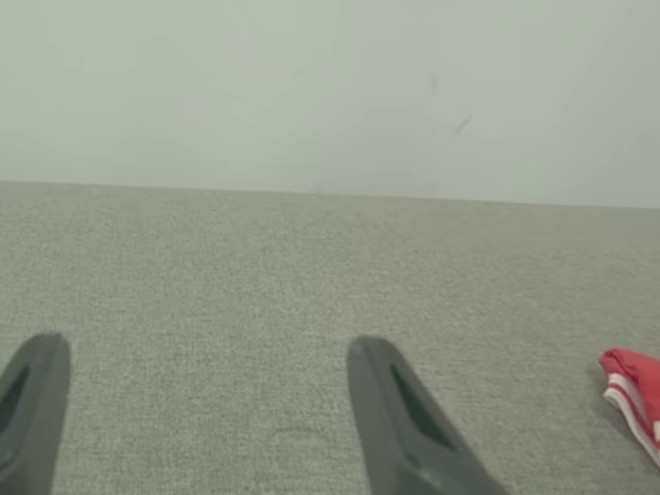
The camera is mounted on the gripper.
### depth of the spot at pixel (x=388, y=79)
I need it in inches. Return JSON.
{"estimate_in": 25.0}

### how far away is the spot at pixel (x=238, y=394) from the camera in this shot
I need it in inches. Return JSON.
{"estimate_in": 10.4}

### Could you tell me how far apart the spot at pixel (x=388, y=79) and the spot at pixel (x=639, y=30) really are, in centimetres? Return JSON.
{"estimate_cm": 21.4}

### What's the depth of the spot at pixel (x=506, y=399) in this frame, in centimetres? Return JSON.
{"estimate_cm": 28.5}

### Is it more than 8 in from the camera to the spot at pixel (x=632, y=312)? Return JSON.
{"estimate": true}

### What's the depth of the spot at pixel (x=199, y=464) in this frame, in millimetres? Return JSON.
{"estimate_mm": 231}

